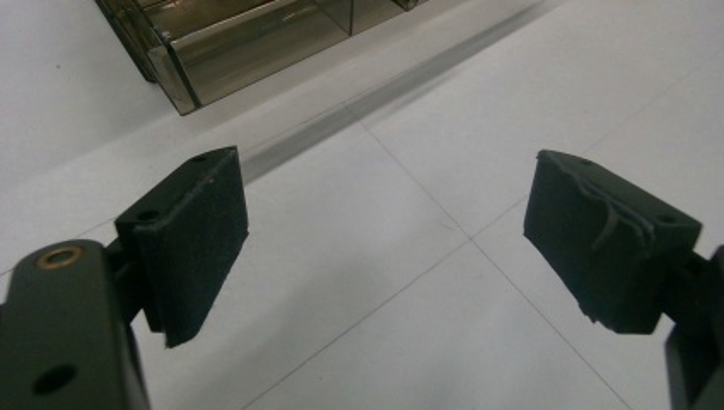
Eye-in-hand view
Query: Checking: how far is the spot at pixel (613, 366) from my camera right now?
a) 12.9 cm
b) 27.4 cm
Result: a)
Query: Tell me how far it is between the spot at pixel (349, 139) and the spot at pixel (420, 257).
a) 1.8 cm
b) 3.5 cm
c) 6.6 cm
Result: c)
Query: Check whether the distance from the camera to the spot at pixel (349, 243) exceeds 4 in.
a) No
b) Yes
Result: b)
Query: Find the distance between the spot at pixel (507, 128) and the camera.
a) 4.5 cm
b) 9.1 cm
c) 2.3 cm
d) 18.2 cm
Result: d)
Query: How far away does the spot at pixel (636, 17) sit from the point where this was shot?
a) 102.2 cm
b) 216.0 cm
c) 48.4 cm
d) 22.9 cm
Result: d)
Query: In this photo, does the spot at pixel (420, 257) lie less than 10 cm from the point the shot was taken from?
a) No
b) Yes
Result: a)
